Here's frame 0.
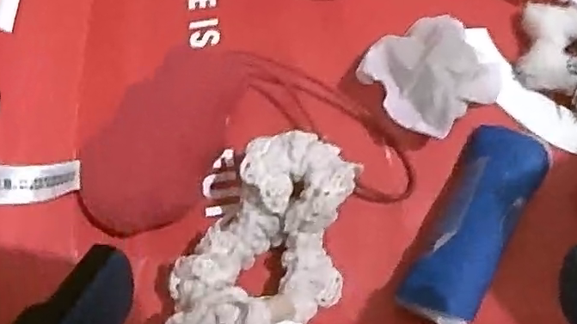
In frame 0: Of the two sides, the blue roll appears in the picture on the right.
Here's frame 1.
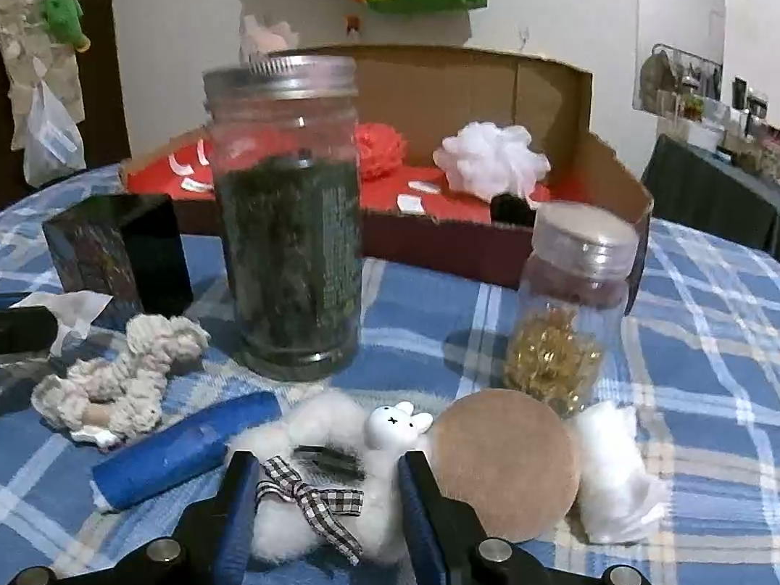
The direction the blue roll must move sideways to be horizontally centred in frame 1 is right.
